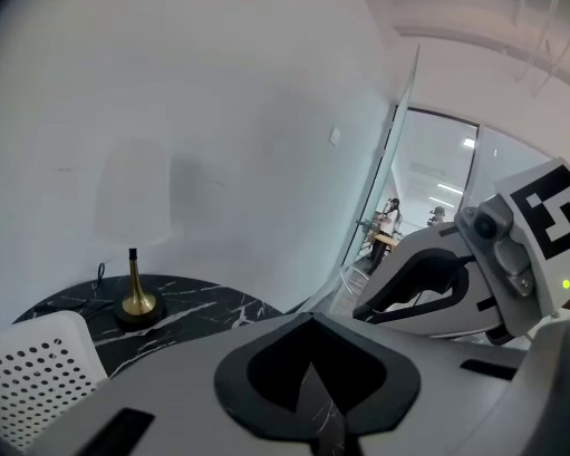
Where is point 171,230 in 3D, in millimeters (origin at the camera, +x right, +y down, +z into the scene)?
(-355, 6, 485)

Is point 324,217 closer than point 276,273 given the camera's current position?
No

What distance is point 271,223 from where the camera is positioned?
0.80 m

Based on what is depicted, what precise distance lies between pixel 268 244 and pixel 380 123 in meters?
1.50

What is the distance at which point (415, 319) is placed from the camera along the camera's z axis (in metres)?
0.09

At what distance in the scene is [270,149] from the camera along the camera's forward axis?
0.64 meters

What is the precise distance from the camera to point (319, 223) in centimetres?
110.5

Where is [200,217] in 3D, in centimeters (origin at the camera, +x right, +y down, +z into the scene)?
(-28.5, -3.4, 54.5)

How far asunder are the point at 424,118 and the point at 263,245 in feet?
6.95

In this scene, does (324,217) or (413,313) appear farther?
(324,217)

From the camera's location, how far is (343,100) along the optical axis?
0.81 meters

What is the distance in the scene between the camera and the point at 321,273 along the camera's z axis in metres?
1.43

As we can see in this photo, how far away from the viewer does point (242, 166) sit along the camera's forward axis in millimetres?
589

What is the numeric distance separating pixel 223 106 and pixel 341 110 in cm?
72.0

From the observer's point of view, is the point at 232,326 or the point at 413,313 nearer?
the point at 413,313

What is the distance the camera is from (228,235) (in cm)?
65.1

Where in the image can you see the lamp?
(137, 297)

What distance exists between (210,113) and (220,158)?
14.5 centimetres
